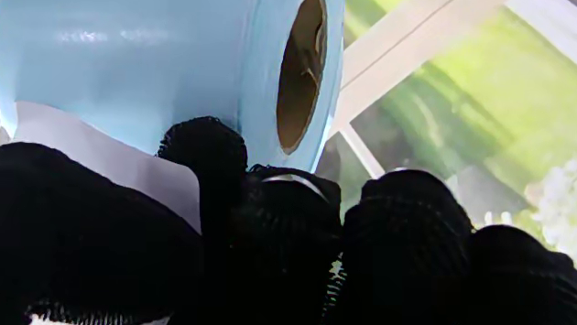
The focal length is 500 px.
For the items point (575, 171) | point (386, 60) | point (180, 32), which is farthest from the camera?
point (386, 60)

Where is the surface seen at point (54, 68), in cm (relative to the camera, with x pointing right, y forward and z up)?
(-5.8, 11.7, 2.3)

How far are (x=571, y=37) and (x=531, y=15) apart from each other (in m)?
0.043

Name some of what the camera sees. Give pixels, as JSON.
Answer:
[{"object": "white label", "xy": [97, 158]}]

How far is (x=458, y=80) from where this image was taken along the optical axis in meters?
0.504

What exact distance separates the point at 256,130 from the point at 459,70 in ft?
1.408

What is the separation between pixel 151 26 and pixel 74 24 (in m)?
0.021

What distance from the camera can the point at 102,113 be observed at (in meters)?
0.117

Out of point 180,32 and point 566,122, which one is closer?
point 180,32

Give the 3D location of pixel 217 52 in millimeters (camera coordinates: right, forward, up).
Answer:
(-16, 109, 24)

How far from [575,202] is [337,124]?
0.218 meters

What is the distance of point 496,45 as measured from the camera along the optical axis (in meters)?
0.502

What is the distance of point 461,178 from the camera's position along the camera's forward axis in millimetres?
462

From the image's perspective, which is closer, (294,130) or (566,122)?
(294,130)

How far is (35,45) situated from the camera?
117 mm

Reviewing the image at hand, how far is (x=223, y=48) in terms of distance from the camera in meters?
0.108

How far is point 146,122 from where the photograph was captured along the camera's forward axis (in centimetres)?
11.5

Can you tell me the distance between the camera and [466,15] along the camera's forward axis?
1.733 feet
